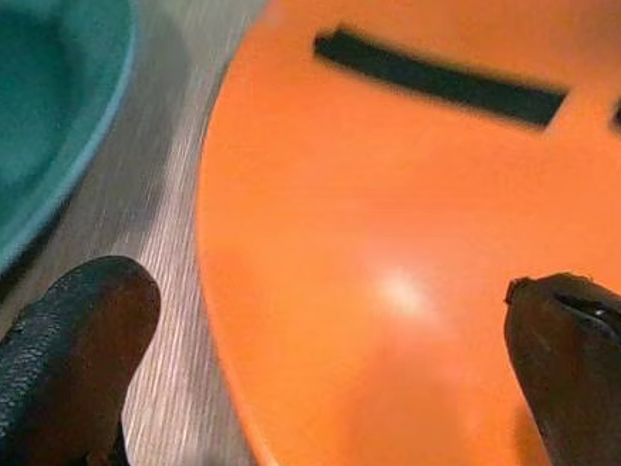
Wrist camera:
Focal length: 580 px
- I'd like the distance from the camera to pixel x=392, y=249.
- ~0.143 metres
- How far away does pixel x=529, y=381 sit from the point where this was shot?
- ~0.091 metres
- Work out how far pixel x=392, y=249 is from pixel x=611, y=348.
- ~0.074 metres
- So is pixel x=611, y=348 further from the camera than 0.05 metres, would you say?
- yes
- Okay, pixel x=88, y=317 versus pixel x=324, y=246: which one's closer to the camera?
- pixel x=88, y=317
